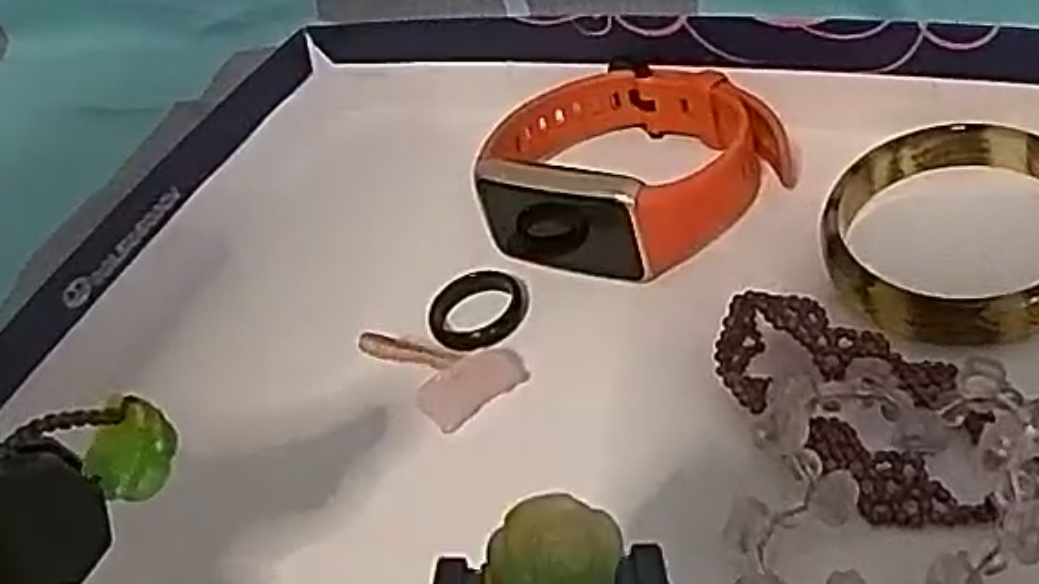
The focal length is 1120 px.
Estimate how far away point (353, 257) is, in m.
0.282
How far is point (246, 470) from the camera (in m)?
0.239
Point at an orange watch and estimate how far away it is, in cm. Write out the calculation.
Location: (577, 219)
Endpoints: (496, 245), (752, 95)
Apparent size = sqrt((752 - 496)^2 + (245 - 95)^2) = 297 px
Real size: about 6.9 cm
Distance from the camera = focal length * real size / apparent size = 1120 * 6.9 / 297 = 26.0 cm
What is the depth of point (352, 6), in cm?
42.4
